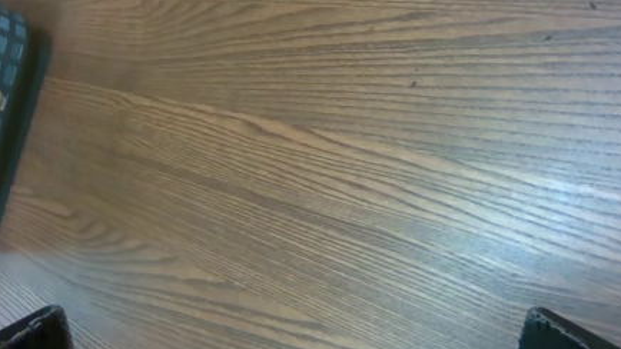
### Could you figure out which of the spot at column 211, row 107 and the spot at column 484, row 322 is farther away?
spot at column 211, row 107

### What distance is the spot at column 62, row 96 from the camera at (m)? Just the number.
0.629

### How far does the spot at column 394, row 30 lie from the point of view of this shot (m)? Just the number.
0.414

